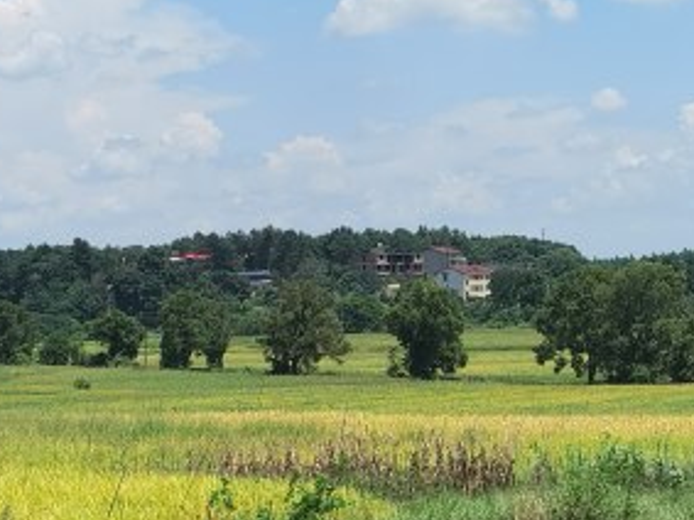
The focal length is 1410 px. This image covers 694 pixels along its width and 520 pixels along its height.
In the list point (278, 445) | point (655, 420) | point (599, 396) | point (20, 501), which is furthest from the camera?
point (599, 396)

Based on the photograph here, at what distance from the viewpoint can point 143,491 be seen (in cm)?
2055

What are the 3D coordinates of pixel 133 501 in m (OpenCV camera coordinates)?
(-2.96, 3.35, 19.45)

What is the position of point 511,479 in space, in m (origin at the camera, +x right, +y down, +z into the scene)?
(2.63, 3.52, 22.58)

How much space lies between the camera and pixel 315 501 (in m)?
14.2

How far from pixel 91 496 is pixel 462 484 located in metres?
5.91

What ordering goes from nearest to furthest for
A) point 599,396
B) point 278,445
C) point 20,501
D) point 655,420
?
point 20,501 < point 278,445 < point 655,420 < point 599,396

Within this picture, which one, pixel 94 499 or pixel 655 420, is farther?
pixel 655 420

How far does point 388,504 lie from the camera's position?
20.9m

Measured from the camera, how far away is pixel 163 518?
18053 millimetres

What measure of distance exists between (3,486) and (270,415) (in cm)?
2693

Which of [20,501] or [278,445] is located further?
[278,445]

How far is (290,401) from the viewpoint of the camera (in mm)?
63591

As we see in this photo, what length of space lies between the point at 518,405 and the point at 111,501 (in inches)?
1634

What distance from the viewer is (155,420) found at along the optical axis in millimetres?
42617

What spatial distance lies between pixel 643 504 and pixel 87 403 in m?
47.3

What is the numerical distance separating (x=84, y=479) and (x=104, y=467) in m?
3.37

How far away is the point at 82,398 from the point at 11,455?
129 feet

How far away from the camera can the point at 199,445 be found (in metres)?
32.3

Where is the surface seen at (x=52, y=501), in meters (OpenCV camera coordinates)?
(-4.11, 3.37, 19.53)

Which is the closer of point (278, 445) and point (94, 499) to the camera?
point (94, 499)

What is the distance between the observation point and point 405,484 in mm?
22557

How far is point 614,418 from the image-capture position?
156ft
